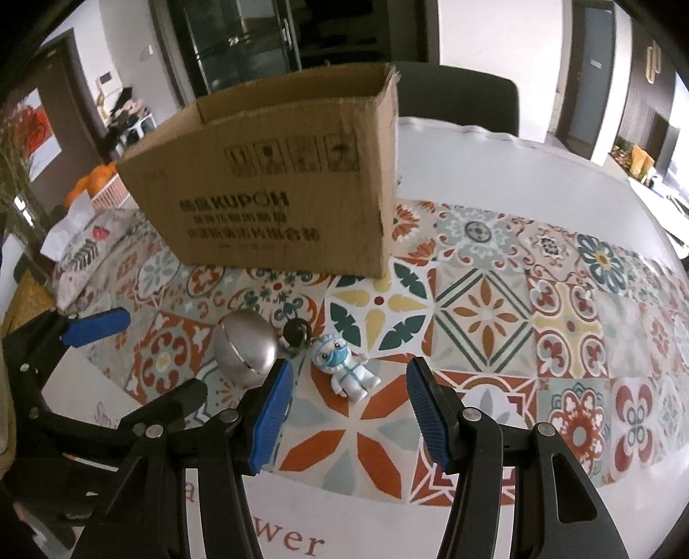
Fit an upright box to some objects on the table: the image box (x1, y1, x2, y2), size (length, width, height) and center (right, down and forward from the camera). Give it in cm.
- small white blue figurine: [312, 334, 381, 403], [4.4, 2.9, 2.7], [0.0, 5.9, 17.0] cm

